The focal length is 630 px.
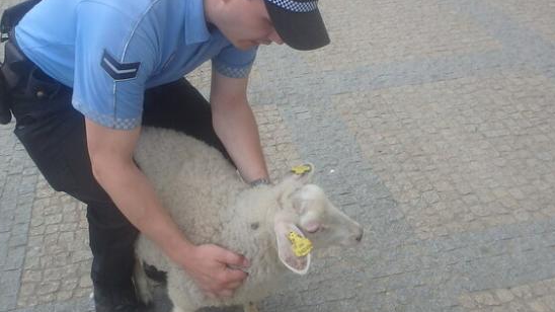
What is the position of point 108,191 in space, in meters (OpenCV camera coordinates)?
(-0.54, 0.11, 1.97)

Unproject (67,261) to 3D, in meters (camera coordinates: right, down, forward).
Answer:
(-1.00, 0.50, 2.93)

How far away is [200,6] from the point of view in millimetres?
1926

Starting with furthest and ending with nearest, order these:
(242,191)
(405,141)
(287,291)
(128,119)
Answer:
(405,141) → (287,291) → (242,191) → (128,119)

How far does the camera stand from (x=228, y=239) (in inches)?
85.1

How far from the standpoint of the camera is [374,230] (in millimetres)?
3143

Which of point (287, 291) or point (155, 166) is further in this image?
point (287, 291)

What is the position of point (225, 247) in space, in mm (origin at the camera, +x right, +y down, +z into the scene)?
(-181, 317, 2173)

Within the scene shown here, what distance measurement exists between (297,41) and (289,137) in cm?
208

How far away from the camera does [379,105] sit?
13.7 ft

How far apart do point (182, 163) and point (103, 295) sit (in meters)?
0.70

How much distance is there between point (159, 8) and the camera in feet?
6.14

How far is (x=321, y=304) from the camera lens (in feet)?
9.02

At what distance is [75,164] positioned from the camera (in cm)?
223

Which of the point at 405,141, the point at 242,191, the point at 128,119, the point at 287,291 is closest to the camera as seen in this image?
the point at 128,119

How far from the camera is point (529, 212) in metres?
3.26

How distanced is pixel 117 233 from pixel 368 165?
1.68m

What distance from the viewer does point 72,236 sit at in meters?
3.08

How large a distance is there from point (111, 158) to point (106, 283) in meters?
0.85

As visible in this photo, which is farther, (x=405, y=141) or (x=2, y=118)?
(x=405, y=141)

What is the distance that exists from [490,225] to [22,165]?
2.58 m

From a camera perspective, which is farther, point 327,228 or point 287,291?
point 287,291

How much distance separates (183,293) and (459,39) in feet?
11.7
